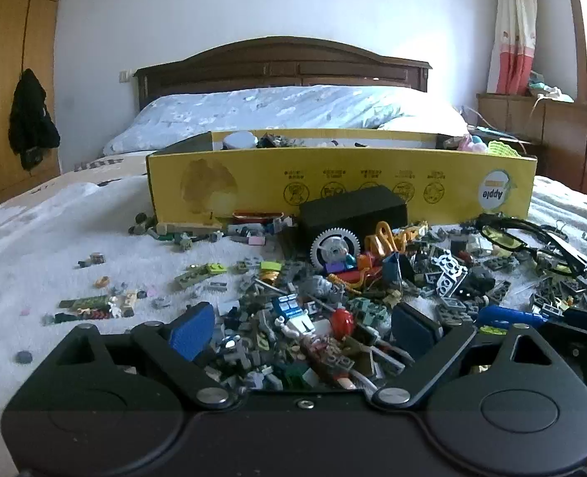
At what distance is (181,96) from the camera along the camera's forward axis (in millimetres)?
1683

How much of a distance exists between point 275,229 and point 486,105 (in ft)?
7.810

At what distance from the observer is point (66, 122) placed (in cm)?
194.6

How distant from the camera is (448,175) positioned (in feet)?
1.057

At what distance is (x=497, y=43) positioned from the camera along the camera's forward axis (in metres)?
1.649

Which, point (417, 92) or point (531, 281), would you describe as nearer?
point (531, 281)

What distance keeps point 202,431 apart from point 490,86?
104.44 inches

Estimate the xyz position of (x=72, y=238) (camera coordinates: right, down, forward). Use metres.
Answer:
(-0.287, 0.002, 0.325)

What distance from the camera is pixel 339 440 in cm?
4.6

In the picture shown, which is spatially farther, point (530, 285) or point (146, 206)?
point (146, 206)

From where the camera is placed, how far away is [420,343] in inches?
4.13

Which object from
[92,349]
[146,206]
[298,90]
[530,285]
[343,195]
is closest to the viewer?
[92,349]

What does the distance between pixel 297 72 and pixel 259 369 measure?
211.9 cm

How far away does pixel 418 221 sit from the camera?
34.8 cm

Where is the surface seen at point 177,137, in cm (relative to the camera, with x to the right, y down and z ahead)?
(-55.9, -48.1, 135.6)

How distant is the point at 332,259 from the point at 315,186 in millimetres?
101

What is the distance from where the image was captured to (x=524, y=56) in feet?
4.746

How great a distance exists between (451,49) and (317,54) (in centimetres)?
107.6

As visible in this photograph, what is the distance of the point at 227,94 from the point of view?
171.9cm

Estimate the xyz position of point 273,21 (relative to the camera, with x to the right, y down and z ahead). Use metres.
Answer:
(-0.154, -1.510, 1.770)

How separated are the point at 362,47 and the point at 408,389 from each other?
7.596 feet

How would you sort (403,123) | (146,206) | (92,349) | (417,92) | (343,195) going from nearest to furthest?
(92,349) < (343,195) < (146,206) < (403,123) < (417,92)

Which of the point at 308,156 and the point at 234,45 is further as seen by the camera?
the point at 234,45
